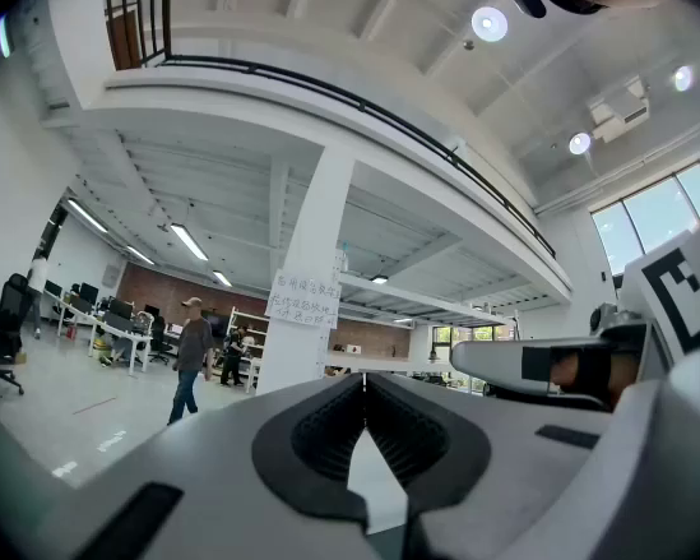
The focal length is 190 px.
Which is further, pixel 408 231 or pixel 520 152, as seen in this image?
pixel 520 152

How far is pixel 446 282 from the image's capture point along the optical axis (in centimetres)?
363.5

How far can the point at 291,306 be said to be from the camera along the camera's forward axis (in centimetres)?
79.4

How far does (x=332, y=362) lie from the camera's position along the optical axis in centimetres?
89.6

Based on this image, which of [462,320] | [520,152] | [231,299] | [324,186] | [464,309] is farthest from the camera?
[231,299]

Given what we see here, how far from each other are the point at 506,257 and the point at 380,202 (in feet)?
5.45

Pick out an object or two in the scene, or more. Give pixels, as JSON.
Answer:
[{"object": "cap", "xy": [193, 301]}]

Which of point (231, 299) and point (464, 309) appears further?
point (231, 299)

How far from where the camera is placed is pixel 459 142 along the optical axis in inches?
117.35

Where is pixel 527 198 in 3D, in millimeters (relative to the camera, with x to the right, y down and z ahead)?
(4487, -2119, 3550)

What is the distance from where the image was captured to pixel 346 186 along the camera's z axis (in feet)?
3.56

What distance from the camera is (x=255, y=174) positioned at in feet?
5.60

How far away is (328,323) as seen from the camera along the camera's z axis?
82.6 centimetres

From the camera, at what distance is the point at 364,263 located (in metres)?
3.32

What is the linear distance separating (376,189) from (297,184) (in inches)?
34.83

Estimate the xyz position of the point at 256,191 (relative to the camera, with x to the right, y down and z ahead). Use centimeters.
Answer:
(-105.9, -98.9, 196.8)

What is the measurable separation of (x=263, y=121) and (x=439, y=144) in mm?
2150

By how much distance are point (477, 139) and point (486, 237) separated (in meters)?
3.07
